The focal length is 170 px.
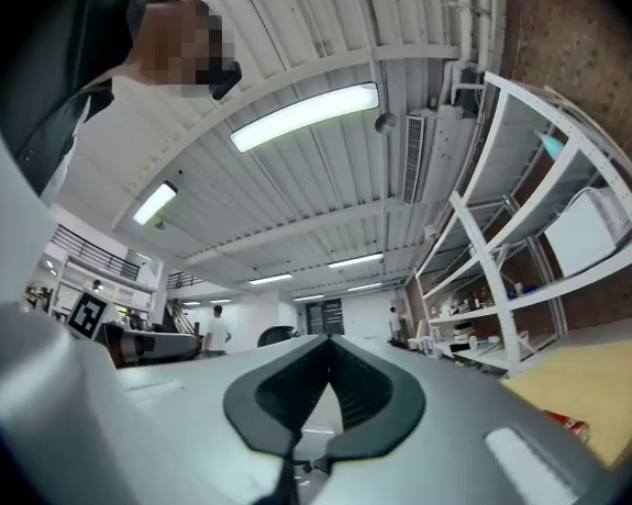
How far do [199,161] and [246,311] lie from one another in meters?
5.16

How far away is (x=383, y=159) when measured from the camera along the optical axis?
160.3 centimetres

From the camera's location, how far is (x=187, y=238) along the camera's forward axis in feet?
9.63

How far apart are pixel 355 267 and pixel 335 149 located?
11.669ft

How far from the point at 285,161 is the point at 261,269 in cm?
333.7

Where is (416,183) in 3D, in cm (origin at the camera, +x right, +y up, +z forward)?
(119.1, 84.0, 169.8)

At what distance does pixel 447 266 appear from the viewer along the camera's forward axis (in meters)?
2.37

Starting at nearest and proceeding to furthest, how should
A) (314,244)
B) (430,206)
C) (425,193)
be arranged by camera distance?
(425,193) < (430,206) < (314,244)

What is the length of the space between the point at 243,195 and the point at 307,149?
1105 mm

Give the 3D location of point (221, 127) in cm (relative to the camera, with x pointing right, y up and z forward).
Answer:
(-96.9, 123.6, 132.5)

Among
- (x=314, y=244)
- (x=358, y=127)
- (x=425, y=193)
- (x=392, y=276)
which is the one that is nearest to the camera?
(x=358, y=127)

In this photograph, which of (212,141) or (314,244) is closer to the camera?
(212,141)

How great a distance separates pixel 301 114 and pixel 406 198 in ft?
5.54

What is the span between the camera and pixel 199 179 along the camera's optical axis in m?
1.83

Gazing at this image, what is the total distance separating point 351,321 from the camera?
5.78 metres

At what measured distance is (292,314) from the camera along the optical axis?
232.46 inches

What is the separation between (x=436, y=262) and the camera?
211.6 cm

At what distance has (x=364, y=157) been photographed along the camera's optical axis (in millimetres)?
1750

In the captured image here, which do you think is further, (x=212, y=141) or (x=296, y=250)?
(x=296, y=250)

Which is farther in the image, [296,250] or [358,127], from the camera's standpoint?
[296,250]

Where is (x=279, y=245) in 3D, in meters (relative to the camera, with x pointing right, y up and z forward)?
(-0.760, 0.150, 3.439)

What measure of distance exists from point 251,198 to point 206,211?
0.84m

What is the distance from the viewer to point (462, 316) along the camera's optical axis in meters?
1.22
